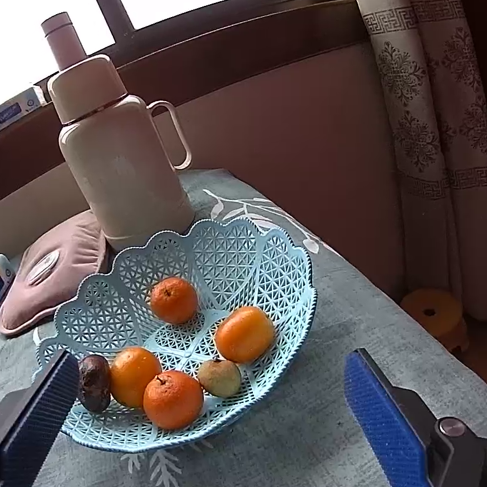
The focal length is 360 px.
Prompt: Putting the dark brown passion fruit at column 93, row 383 and the small greenish fruit at column 218, row 378 in a lunchbox without changing their sideways order in the image, on which side does the small greenish fruit at column 218, row 378 end up: right or left?
Response: Right.

Prompt: After a quarter turn counterclockwise, is the dark brown passion fruit at column 93, row 383 below or above the small greenish fruit at column 218, row 378?
Response: Below.

